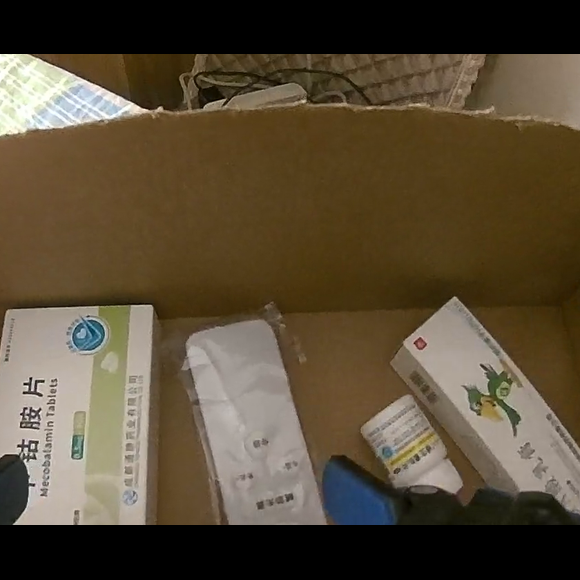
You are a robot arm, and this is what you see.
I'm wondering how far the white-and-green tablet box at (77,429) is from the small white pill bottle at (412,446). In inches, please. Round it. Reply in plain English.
Straight line: 5 inches.

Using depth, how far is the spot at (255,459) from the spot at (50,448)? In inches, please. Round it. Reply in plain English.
About 3 inches apart.

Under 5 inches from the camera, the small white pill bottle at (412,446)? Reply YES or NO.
NO

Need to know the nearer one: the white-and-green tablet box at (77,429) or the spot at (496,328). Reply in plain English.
Pretty sure it's the white-and-green tablet box at (77,429).

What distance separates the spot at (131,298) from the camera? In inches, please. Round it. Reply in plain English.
Estimated at 9 inches.

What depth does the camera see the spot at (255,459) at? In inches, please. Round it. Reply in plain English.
It's 8 inches away.

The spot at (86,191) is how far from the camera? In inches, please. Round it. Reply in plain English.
About 6 inches from the camera.

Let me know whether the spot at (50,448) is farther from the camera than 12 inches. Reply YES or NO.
NO

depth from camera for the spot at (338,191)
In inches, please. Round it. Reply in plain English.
Looks like 7 inches.

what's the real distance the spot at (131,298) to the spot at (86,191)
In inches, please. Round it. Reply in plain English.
Looks like 3 inches.

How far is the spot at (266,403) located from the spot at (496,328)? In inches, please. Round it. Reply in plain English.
5 inches

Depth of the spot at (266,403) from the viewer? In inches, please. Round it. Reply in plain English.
The depth is 8 inches.

